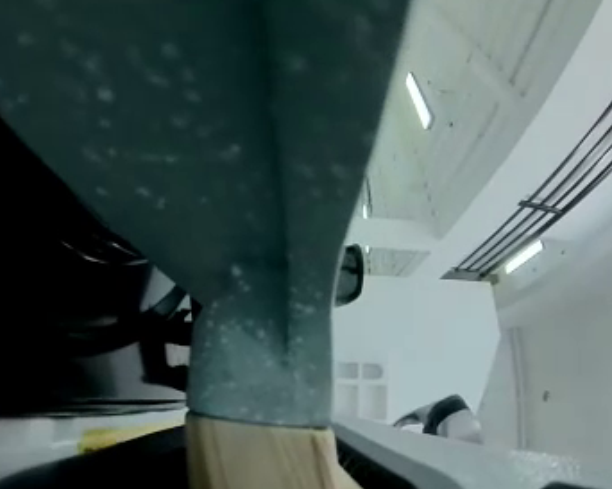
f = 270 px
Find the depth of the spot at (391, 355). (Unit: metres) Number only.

2.92

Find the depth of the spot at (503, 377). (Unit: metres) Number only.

4.22

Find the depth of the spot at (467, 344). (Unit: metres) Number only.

3.05

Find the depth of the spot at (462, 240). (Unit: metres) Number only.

2.66

